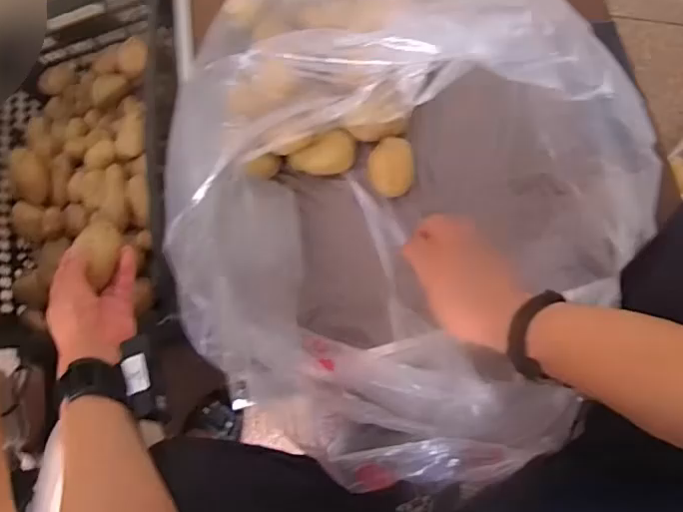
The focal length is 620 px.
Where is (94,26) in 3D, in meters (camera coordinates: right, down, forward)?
(-0.412, -0.342, 0.879)

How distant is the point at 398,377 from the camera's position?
0.588 meters

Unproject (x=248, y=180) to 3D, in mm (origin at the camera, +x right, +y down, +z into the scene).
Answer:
(-100, -76, 641)

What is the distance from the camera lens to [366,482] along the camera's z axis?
571mm

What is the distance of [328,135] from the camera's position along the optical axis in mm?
657

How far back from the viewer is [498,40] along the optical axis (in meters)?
0.506

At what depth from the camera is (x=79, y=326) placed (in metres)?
0.517

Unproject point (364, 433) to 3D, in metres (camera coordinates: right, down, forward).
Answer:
(0.019, 0.197, 0.669)

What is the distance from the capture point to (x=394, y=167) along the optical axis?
25.85 inches

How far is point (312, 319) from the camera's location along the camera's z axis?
25.29 inches

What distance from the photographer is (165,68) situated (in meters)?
0.867

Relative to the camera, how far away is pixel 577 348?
17.66 inches
